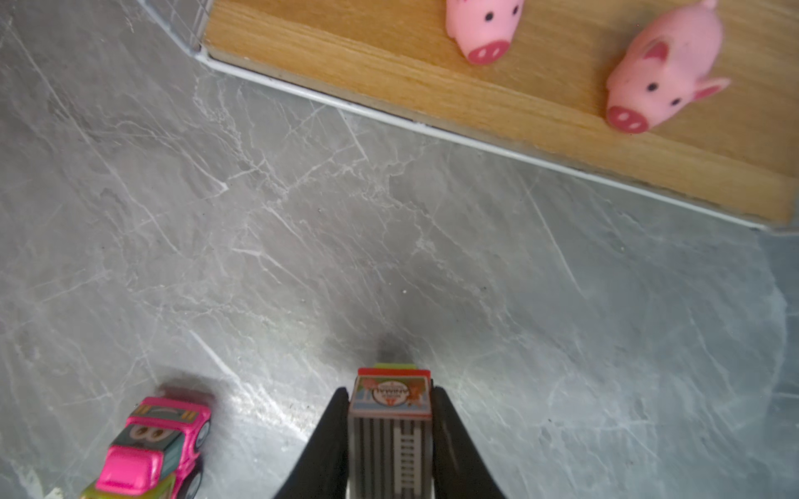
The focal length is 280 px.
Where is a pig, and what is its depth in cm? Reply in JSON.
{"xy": [658, 78], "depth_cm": 11.1}
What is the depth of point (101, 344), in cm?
13.2
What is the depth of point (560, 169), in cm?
14.3
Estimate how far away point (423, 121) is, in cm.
13.5
